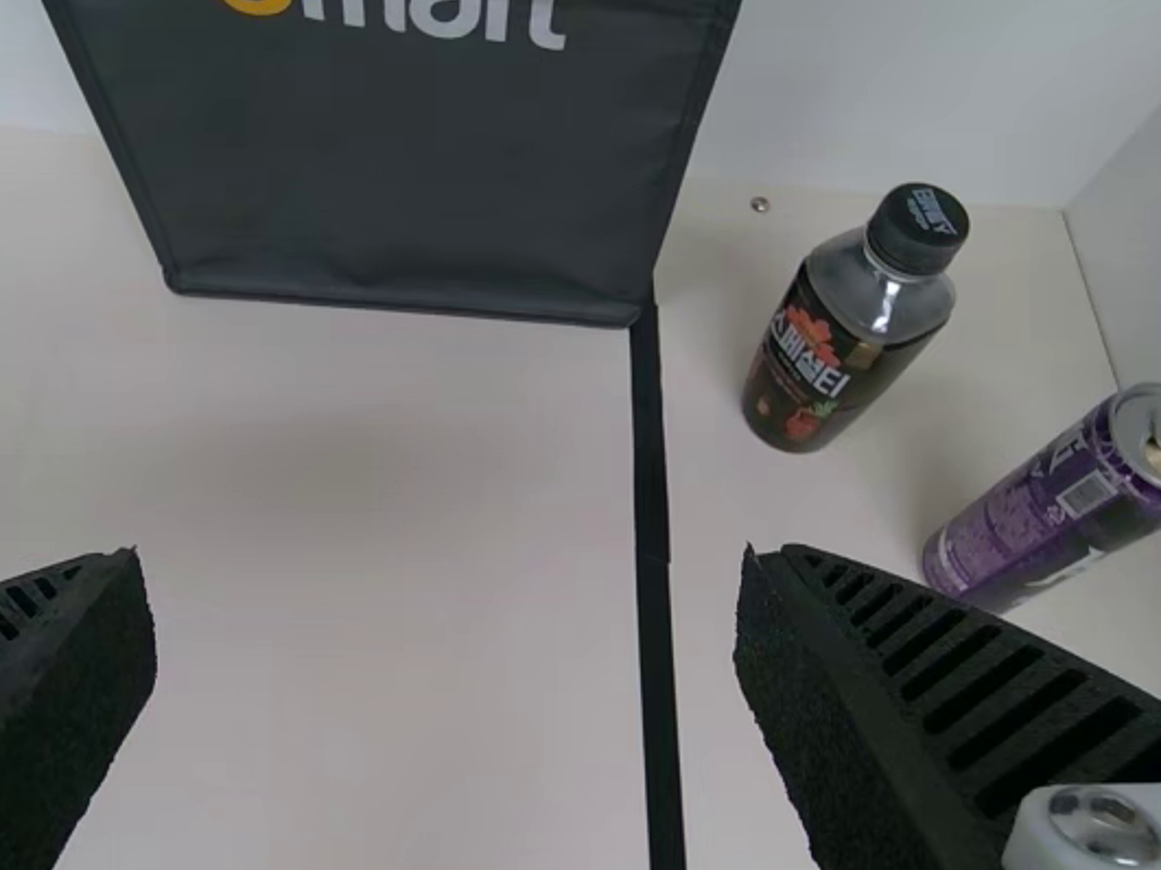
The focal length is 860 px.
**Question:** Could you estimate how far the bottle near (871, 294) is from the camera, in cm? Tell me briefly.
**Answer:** Looks like 40.1 cm.

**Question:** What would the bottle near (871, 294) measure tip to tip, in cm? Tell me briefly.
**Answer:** Roughly 16.2 cm at its longest.

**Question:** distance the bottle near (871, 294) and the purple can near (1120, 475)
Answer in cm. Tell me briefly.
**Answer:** Somewhere around 13.0 cm.

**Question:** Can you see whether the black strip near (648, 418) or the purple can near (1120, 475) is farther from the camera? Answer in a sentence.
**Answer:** The black strip is further away.

